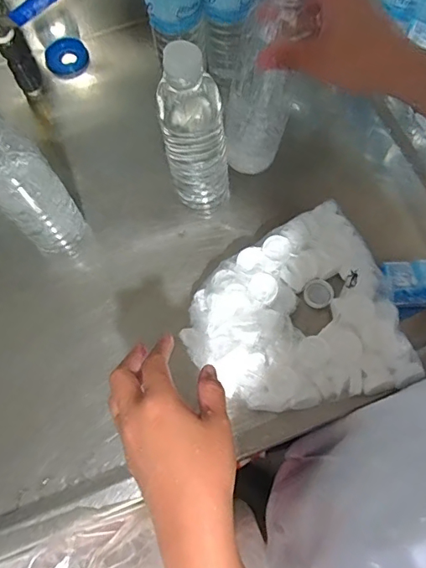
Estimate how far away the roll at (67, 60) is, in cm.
66.5
